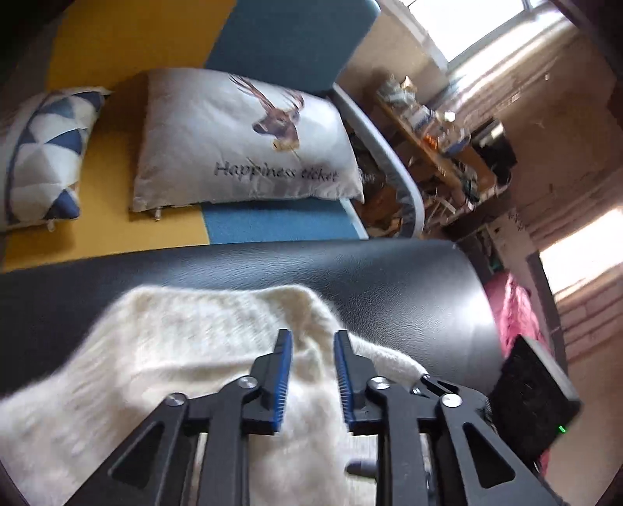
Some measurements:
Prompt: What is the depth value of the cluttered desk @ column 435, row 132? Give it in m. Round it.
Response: Along the camera's viewing axis, the cluttered desk @ column 435, row 132 is 0.86 metres out.

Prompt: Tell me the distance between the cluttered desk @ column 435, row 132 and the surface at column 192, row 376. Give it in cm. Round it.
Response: In the real scene, the cluttered desk @ column 435, row 132 and the surface at column 192, row 376 are separated by 122 centimetres, point to point.

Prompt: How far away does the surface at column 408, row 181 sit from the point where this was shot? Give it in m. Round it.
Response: Relative to the camera, the surface at column 408, row 181 sits at a depth of 0.48 metres.

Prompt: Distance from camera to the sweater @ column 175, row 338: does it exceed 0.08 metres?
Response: Yes

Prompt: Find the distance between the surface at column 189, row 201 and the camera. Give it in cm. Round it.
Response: The distance from the camera to the surface at column 189, row 201 is 33 centimetres.

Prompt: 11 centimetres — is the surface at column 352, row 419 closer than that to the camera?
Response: Yes

